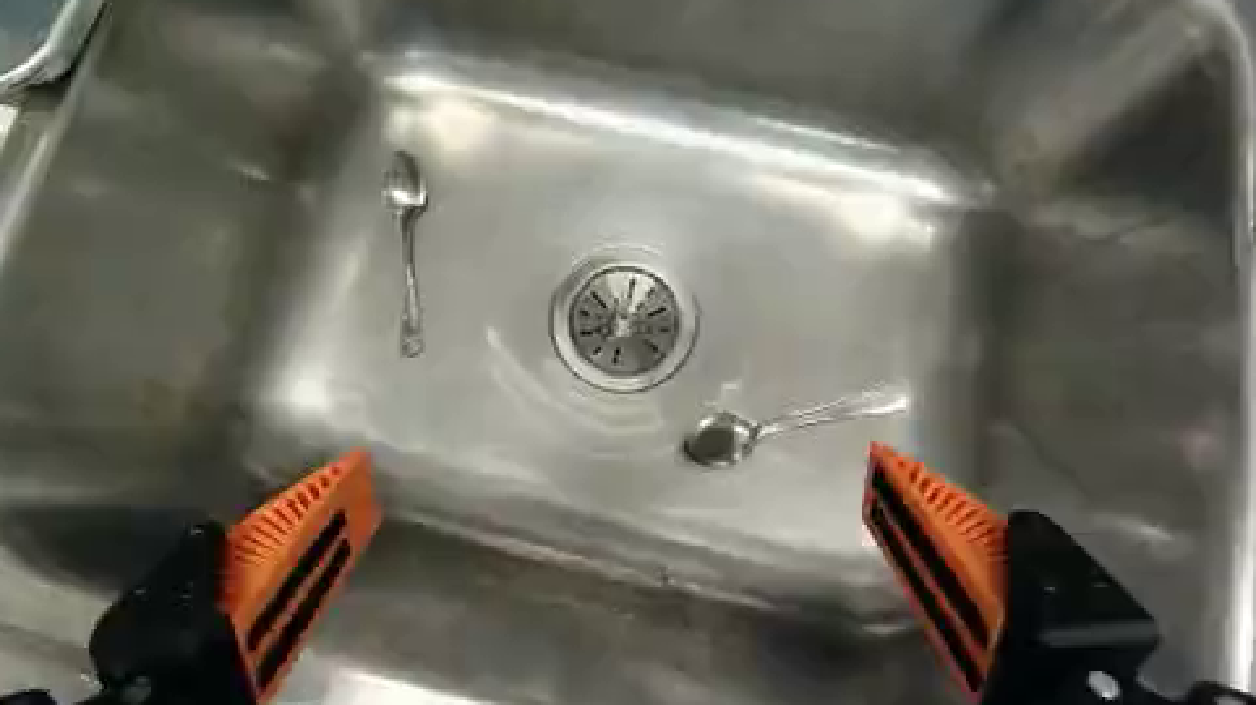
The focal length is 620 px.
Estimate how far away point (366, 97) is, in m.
0.488
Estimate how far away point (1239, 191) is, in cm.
28.1
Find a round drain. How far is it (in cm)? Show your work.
Location: (622, 322)
Edges: (566, 279), (675, 370)
Span in pixels = √((675 - 566)² + (370 - 279)²) = 142 px
Physical span ≈ 10.9 cm
Distance = focal length × physical span / span in pixels = 620 × 10.9 / 142 = 47.6 cm
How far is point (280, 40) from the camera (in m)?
0.423
